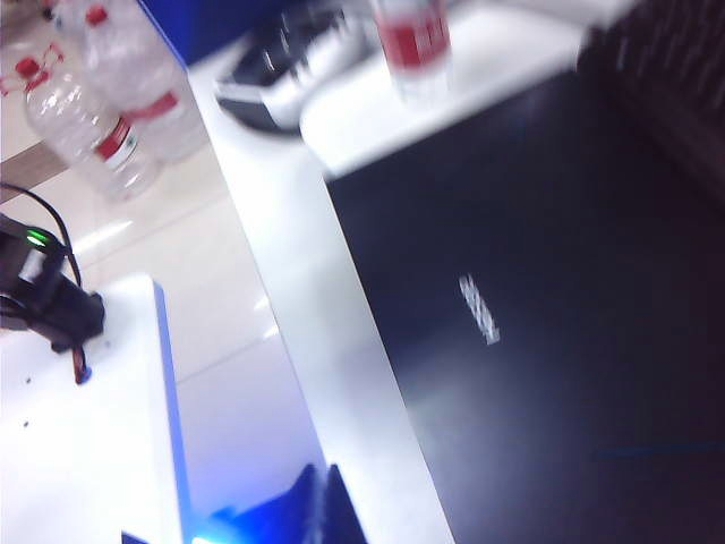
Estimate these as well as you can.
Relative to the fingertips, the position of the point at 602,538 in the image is lower.
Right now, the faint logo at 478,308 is 27.4cm from the gripper tips.
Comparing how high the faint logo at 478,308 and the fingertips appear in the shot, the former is higher.
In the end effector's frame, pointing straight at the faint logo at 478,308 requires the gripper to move down.
